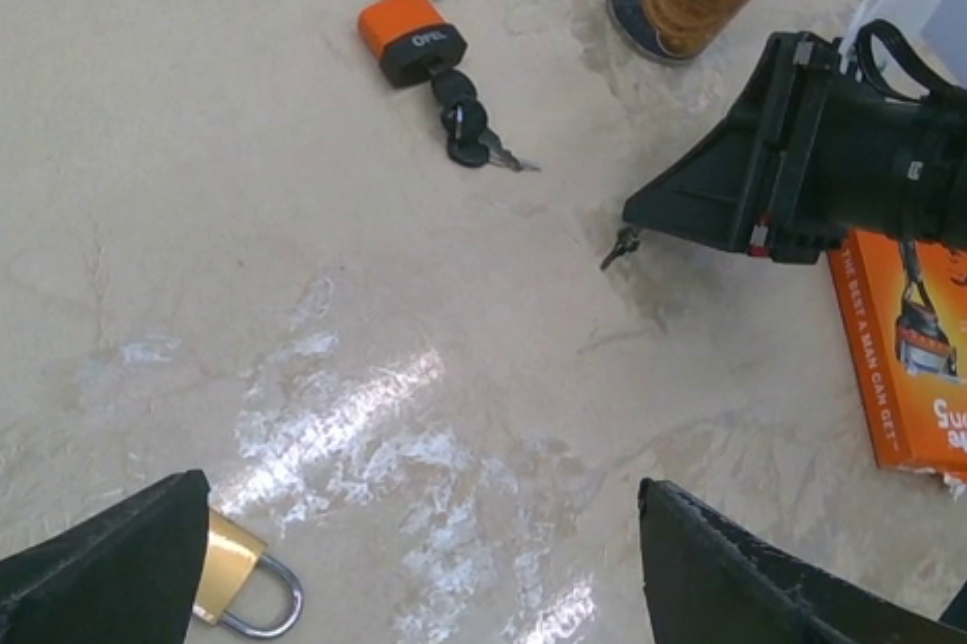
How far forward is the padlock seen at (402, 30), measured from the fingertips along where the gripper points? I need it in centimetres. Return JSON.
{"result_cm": 32}
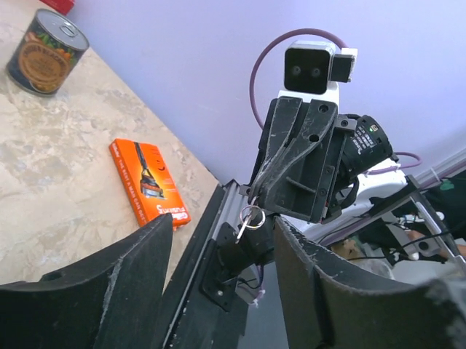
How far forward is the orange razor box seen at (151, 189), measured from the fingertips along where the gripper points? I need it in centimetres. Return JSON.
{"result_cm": 24}
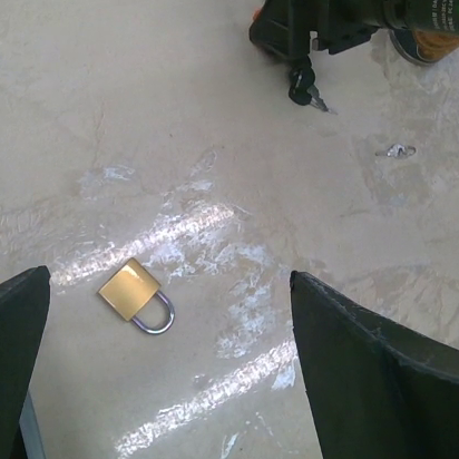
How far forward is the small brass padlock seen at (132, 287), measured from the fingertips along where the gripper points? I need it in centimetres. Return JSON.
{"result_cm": 9}
